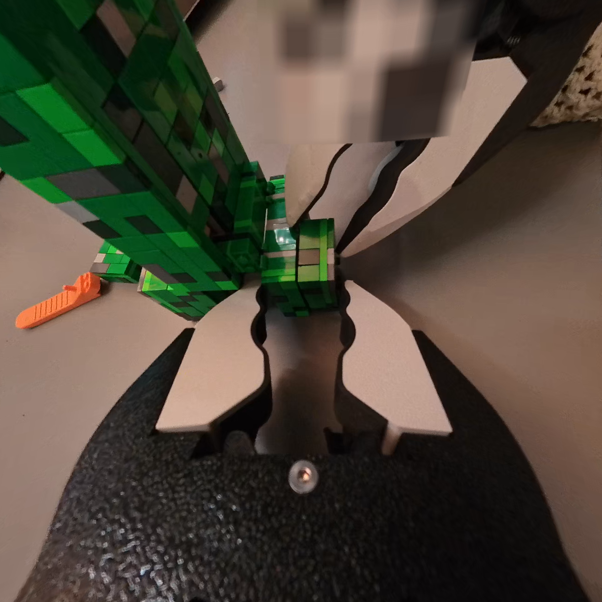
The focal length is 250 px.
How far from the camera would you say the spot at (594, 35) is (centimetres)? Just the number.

13.5

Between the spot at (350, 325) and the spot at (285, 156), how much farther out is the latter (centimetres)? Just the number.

11.6

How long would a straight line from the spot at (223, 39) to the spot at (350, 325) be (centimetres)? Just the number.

41.0

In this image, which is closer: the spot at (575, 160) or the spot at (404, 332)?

spot at (404, 332)

